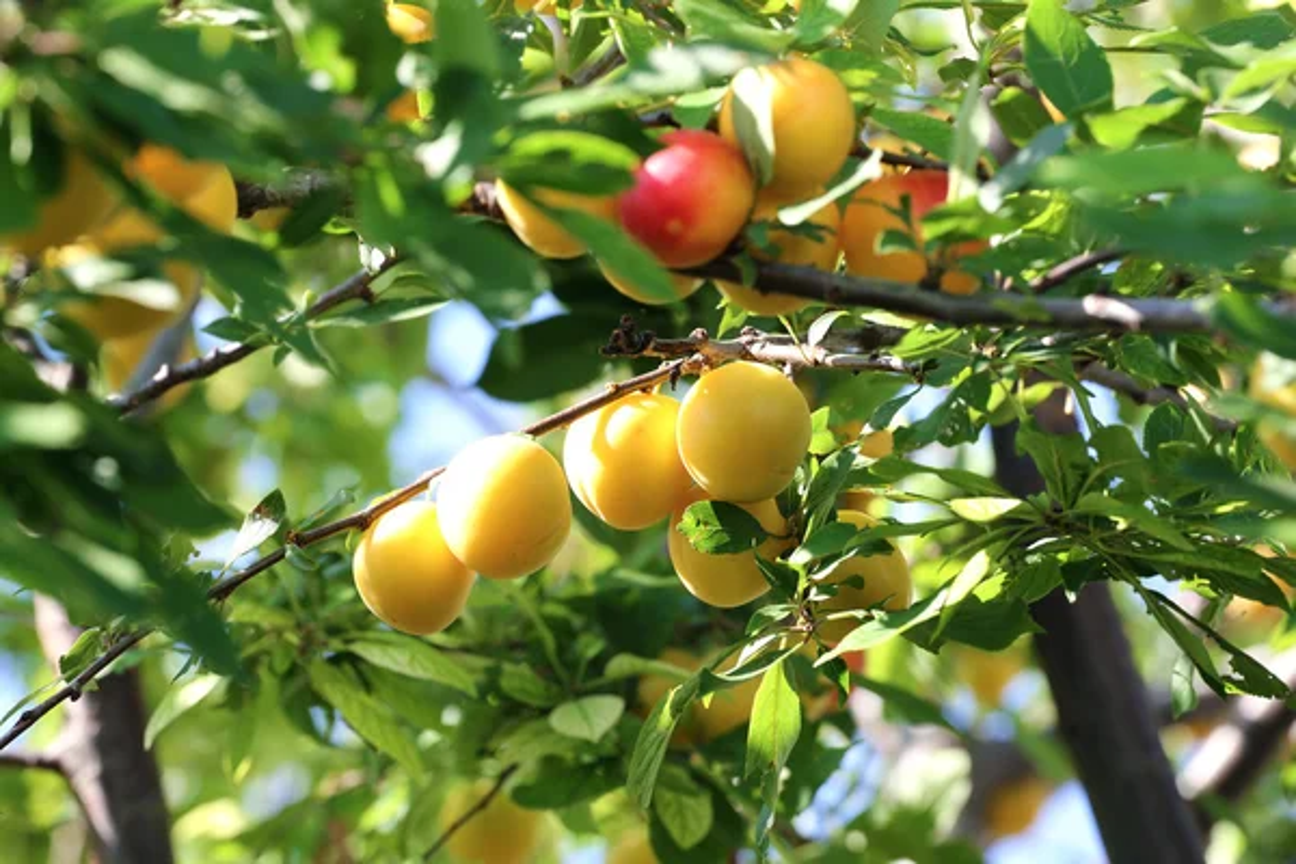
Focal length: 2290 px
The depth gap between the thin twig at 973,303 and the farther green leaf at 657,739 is 12.4 cm.
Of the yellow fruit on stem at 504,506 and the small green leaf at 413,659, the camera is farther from the small green leaf.
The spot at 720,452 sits 56.6 cm from the camera.
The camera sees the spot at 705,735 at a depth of 77.0 cm.
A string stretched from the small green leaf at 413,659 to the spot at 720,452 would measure 16.7 cm.
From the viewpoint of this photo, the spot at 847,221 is 56.9 cm away.
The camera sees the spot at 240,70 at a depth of 42.8 cm.
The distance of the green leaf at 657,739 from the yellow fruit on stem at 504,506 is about 8.0 cm.
